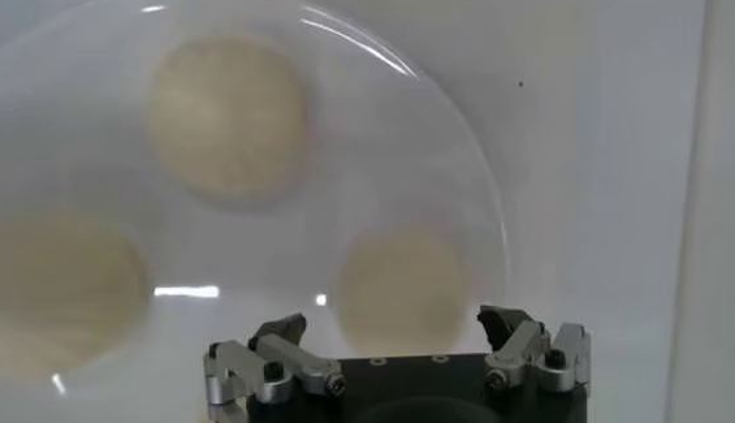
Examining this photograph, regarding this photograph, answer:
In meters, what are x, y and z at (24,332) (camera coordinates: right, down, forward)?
(-0.177, 0.062, 0.218)

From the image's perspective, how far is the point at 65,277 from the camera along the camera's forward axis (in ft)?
0.73

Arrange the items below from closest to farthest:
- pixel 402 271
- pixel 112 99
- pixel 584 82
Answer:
pixel 112 99, pixel 402 271, pixel 584 82

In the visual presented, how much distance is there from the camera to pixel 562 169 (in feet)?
1.00

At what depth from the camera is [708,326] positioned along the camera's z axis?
334 mm

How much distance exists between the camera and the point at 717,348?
1.108ft

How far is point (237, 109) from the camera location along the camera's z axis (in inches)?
9.53

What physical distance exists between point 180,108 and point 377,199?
0.403 feet

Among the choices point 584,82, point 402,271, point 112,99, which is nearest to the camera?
point 112,99

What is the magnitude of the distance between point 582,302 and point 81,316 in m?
0.32

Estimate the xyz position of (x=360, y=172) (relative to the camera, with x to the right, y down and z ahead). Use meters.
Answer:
(-0.004, -0.024, 0.262)

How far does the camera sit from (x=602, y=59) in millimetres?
311

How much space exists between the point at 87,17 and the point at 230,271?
0.15m

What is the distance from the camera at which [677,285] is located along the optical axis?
1.092 feet

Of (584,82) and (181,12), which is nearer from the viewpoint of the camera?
(181,12)

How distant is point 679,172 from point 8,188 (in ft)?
1.45

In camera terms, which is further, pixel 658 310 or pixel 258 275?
pixel 658 310

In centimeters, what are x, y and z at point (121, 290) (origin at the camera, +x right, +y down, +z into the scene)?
(-13.3, 4.3, 23.1)

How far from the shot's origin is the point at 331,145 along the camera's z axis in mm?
257

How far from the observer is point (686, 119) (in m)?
0.33

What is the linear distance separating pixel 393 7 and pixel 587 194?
0.621 ft

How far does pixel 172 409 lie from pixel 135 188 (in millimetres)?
126

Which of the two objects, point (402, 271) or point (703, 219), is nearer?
point (402, 271)
